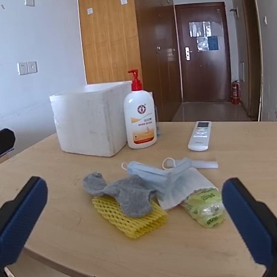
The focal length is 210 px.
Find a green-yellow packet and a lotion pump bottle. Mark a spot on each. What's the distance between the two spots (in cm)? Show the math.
Green-yellow packet: at (205, 203), depth ≈ 26.0 cm
Lotion pump bottle: at (139, 121), depth ≈ 51.7 cm
Gap in the image plane ≈ 13.9 cm
Depth gap = 51.7 − 26.0 = 25.7 cm
Straight-line distance = √(gap in the image plane² + depth gap²) = √(13.9² + 25.7²) = 29.2 cm
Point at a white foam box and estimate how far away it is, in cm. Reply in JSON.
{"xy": [89, 117], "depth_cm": 49.1}
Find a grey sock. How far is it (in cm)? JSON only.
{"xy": [130, 192], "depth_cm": 29.7}
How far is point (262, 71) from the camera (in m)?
2.05
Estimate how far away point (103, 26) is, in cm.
184.0
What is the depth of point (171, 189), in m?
0.32
